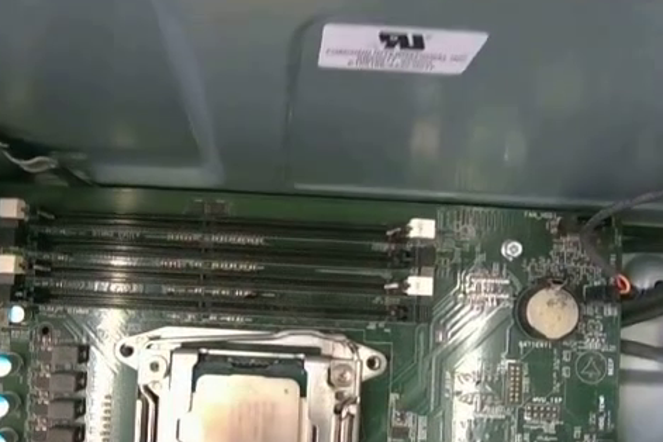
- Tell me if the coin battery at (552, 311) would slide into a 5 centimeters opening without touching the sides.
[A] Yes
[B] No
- [A]
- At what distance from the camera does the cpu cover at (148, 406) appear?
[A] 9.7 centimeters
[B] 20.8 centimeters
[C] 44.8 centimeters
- [B]
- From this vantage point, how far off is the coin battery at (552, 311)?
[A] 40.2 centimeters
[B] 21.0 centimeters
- [B]
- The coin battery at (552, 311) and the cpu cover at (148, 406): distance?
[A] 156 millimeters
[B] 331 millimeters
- [A]
